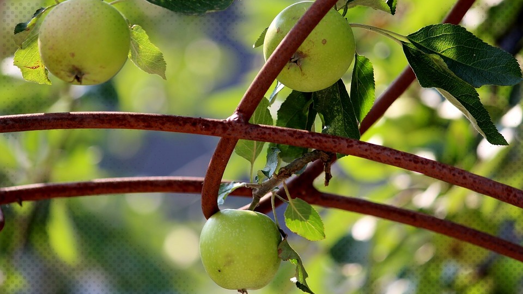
Can you tell whether the green apple at [240, 249] is broader than 2.9 cm? True or false?
Answer:
true
Tell me the distance between the green leaf at [452, 91] and the green apple at [240, 249]. Give it in cm.
Answer:
Going straight from the green leaf at [452, 91] to the green apple at [240, 249] covers 17.9 cm.
Longest side of the green leaf at [452, 91] — how long (cm)?
Answer:
The estimate for the length of the green leaf at [452, 91] is 9.8 cm.
